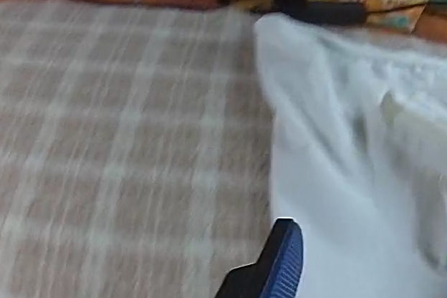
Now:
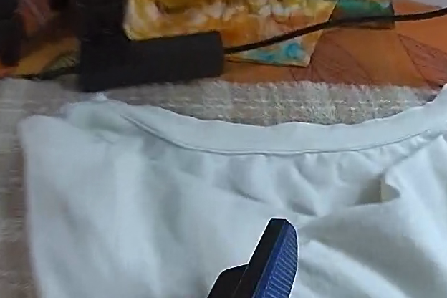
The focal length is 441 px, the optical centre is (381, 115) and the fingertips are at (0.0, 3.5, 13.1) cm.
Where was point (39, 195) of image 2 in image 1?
[267, 57]
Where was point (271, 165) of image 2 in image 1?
[396, 69]
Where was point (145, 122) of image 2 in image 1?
[323, 35]
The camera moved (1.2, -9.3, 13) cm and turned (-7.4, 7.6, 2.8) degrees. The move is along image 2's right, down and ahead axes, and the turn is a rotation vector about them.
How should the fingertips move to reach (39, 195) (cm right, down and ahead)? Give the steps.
Same point in image 1: (267, 57)
Lens distortion: too large to triangulate
Depth ≈ 11.9 cm
Right of the camera ≈ -12.1 cm
Down from the camera ≈ 2.8 cm
From the fingertips = (right, down, depth) − fingertips = (-12.1, 2.8, 11.9) − (0.0, 3.5, 13.1) = (-12.1, -0.7, -1.2) cm
If I closed now, would that point be between the fingertips? no
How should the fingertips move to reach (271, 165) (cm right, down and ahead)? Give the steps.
Same point in image 1: (396, 69)
Lens distortion: small
Without the rotation = (396, 69) rotated by (7.4, -7.6, -2.8) degrees = (333, 11)
Shift in y = 11 − 165 = -154 px
Pixels from centre = 11 − 115 = -104 px
Depth = (focal length × move down − pixels from centre × move ahead) / shift = (441 × (-9.3) − (-104) × 13) / (-154) = (-4101.3 − (-1352)) / (-154) = -2749.3 / (-154) = 17.9 cm
Right of the camera ≈ -4.6 cm
Down from the camera ≈ 2.1 cm
From the fingertips = (right, down, depth) − fingertips = (-4.6, 2.1, 17.9) − (0.0, 3.5, 13.1) = (-4.6, -1.4, 4.8) cm
If I closed now, would that point be between the fingertips? no
